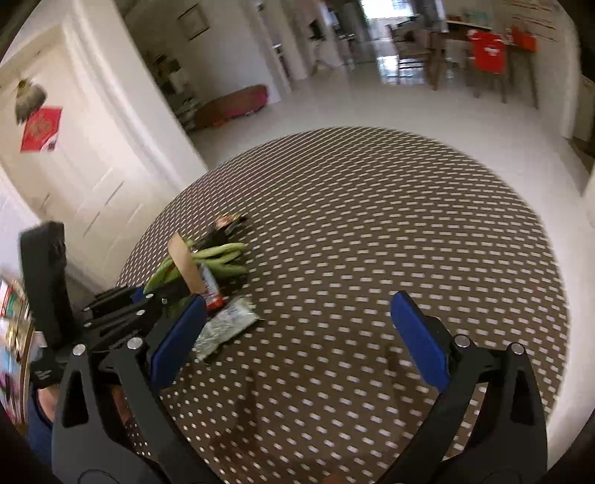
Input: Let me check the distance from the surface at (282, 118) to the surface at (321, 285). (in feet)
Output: 10.0 feet
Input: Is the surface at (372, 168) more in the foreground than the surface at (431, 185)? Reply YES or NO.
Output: NO
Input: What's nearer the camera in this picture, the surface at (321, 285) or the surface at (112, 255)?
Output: The surface at (321, 285)
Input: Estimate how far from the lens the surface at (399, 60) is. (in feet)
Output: 8.1 feet
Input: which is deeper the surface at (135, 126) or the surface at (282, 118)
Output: The surface at (282, 118)
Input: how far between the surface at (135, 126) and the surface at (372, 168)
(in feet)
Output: 6.5 feet
